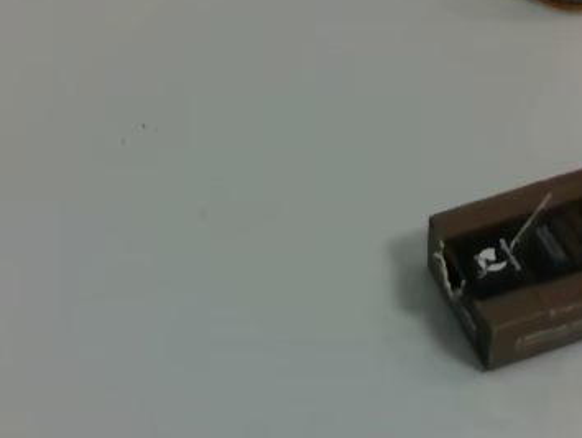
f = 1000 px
Input: Say the depth of pixel (497, 132).
Output: around 0.523m
Input: Estimate how far from the lens pixel (354, 86) is.
Output: around 0.553m
Input: How much distance separates the camera from pixel (337, 206)?
Output: around 0.490m
Input: I'd like the distance from the camera to pixel (576, 89).
Output: around 0.543m
Input: How far do you reckon pixel (497, 132) is from pixel (109, 287)?
Output: around 0.215m
